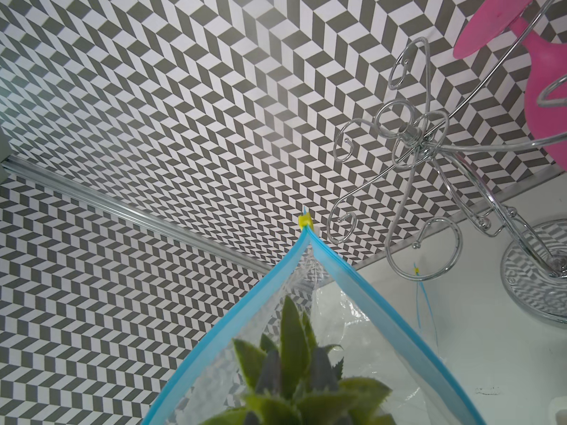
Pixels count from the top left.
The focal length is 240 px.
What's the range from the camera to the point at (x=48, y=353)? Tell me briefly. The camera is 49.4 centimeters from the point at (x=48, y=353).
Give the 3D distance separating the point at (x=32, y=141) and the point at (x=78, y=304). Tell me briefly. Roughly 37.7 centimeters.
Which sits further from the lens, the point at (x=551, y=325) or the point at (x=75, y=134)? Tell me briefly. I think the point at (x=75, y=134).
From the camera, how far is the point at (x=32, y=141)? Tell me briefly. The depth is 55.7 centimeters.
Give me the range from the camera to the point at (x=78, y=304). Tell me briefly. The camera is 55.1 centimeters from the point at (x=78, y=304).
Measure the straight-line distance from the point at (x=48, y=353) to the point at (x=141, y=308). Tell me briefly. Roughly 18.5 centimeters.
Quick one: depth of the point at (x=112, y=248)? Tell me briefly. I'd say 63.8 centimeters.
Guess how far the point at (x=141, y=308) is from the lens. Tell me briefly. Its depth is about 62.0 centimeters.
